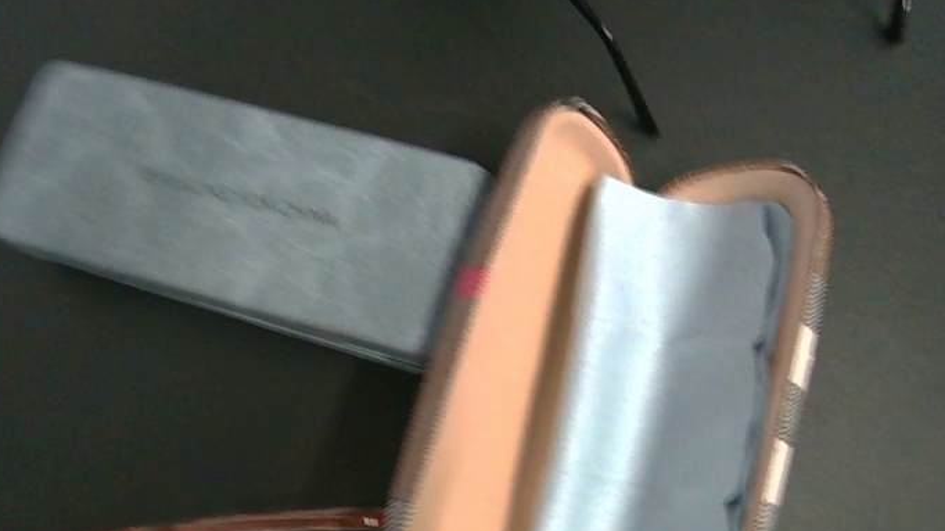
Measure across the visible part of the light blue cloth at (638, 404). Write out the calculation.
Actual size ~ 5.8 cm
Edge pixels: (562, 390), (760, 428)
Size in pixels = sqrt((760 - 562)**2 + (428 - 390)**2) = 202 px
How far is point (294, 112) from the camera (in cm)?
23.5
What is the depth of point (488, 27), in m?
0.240
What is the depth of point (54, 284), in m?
0.224
